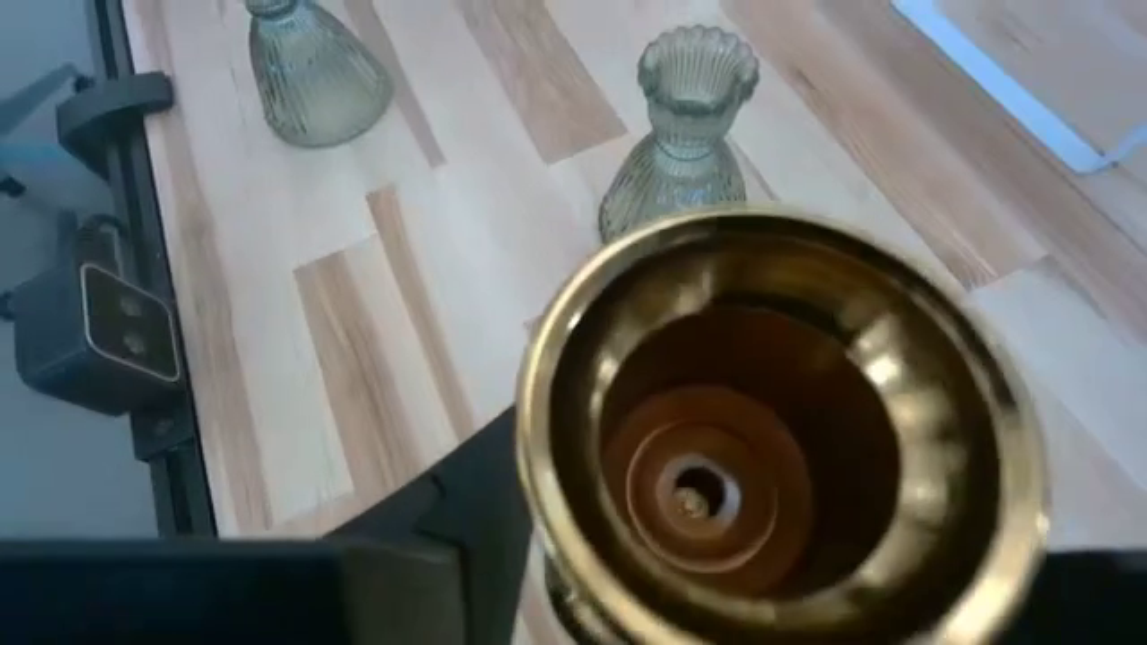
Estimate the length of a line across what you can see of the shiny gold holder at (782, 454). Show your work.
Real size ≈ 5.0 cm
Edges: (518, 424), (1034, 424)
Size in the image = 1034 − 518 = 516 px
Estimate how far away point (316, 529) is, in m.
0.223
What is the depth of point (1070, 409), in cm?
22.1
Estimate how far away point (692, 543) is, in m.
0.086
